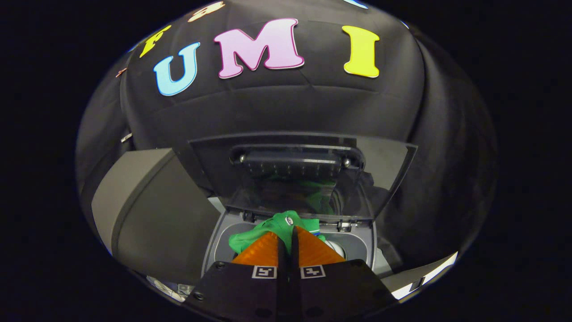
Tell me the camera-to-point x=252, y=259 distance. Point x=252, y=259 is at a depth of 8.2cm.
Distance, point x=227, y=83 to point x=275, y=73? In the real scene, point x=227, y=83 and point x=275, y=73 are separated by 21.2cm, point to point.
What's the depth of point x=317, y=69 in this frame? Point x=317, y=69 is at a depth of 41.1cm.
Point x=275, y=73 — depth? In camera coordinates, point x=275, y=73 has a depth of 44.0cm.
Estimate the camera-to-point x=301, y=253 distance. Seen from the camera, point x=301, y=253 lies at a depth of 9.0cm.
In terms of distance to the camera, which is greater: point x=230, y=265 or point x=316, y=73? Between point x=230, y=265 and point x=316, y=73, the more distant from the lens is point x=316, y=73.
